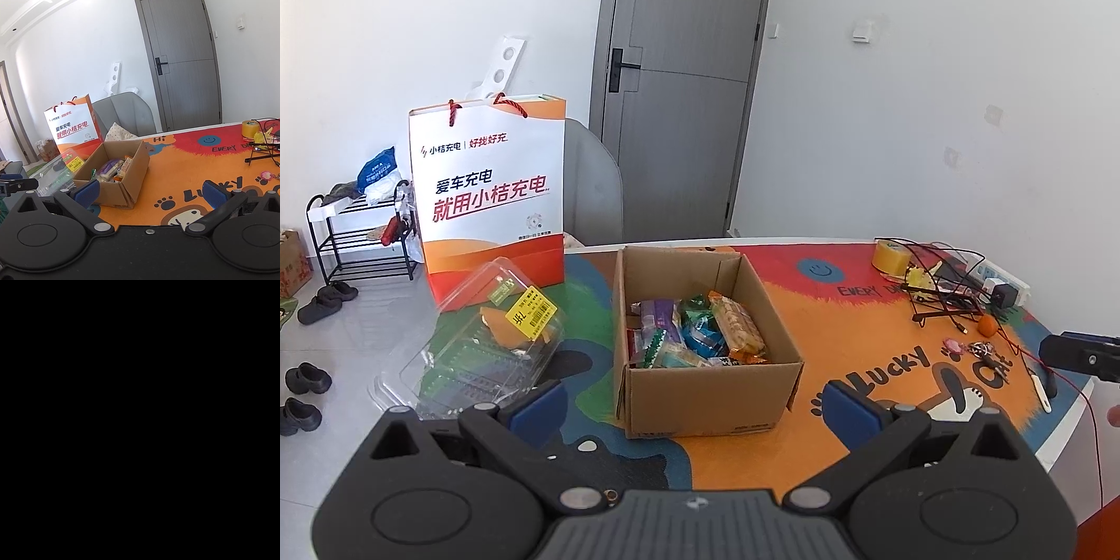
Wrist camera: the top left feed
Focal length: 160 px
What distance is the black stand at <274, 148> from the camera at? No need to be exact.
42 centimetres
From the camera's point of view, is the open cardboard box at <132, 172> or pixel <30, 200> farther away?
the open cardboard box at <132, 172>
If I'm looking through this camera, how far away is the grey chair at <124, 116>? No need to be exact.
118 centimetres
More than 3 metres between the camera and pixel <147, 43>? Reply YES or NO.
NO
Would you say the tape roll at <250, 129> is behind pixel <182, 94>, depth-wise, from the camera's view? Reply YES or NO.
NO
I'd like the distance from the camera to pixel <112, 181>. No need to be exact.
45 centimetres
